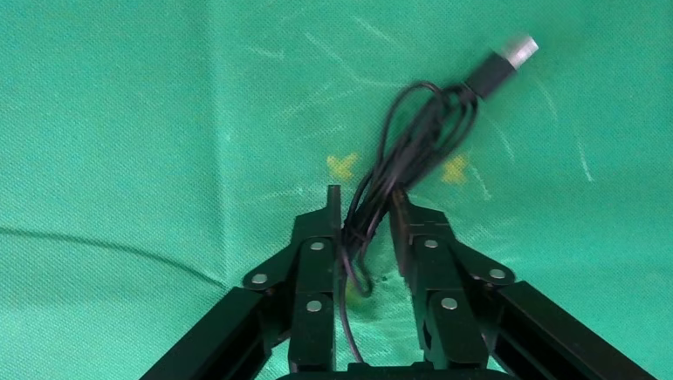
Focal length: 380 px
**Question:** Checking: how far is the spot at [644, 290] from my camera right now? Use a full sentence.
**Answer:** Relative to the camera, the spot at [644, 290] sits at a depth of 20.8 cm.

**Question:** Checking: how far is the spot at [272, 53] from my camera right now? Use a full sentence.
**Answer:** Relative to the camera, the spot at [272, 53] sits at a depth of 17.9 cm.

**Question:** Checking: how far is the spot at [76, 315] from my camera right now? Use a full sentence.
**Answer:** Relative to the camera, the spot at [76, 315] sits at a depth of 18.4 cm.

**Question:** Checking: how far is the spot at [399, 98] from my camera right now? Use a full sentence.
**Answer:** Relative to the camera, the spot at [399, 98] sits at a depth of 18.3 cm.

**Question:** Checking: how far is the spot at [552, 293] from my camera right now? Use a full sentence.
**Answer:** Relative to the camera, the spot at [552, 293] sits at a depth of 20.3 cm.

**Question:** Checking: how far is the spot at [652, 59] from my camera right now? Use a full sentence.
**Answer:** Relative to the camera, the spot at [652, 59] sits at a depth of 19.3 cm.

